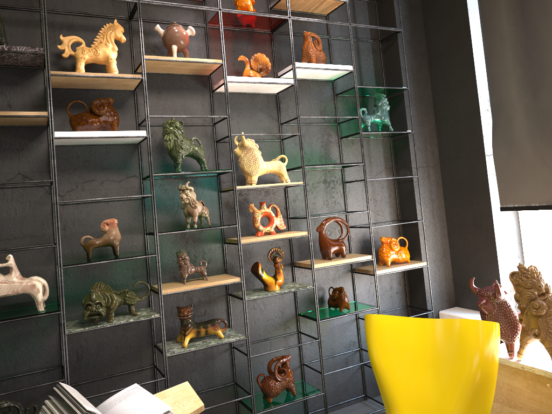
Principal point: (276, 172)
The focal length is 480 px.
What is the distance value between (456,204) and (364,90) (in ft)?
3.74

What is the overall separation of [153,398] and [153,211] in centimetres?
96

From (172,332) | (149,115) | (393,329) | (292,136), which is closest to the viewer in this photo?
(393,329)

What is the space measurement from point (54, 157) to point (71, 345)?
1.07m

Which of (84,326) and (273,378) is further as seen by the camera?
(273,378)

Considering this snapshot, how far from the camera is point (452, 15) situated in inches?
143

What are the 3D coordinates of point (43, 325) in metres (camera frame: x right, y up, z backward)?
(-1.27, -0.84, -2.62)

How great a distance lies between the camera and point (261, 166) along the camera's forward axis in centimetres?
305

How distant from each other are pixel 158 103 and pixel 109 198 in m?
0.75

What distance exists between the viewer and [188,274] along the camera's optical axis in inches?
112

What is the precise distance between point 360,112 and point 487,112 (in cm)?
92

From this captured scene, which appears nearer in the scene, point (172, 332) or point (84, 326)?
point (84, 326)

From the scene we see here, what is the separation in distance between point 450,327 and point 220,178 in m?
1.66

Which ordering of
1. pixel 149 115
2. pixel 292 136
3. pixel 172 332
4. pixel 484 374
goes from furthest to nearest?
pixel 292 136 → pixel 172 332 → pixel 149 115 → pixel 484 374

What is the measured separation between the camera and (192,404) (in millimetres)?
2269

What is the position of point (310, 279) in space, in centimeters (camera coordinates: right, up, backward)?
(24, -76, -340)

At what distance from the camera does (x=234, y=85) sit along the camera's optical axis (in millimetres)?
3086

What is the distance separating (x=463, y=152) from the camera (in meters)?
3.61

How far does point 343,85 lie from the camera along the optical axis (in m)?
3.70

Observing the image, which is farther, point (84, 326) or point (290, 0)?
point (290, 0)

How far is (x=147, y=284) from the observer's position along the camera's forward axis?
2748 mm

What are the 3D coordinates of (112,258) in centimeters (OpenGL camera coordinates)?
(-89, -47, -260)

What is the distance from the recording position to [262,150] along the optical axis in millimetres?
3325
